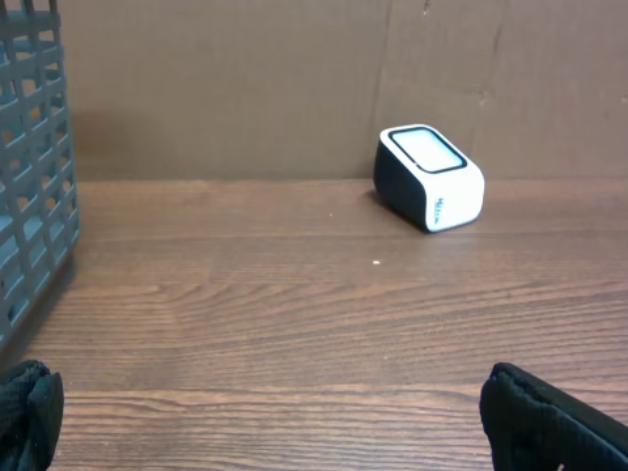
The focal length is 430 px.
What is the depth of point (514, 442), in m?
0.08
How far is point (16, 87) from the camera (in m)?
0.27
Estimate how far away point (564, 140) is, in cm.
60.4
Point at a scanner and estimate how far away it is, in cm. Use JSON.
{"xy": [429, 177], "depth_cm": 46.9}
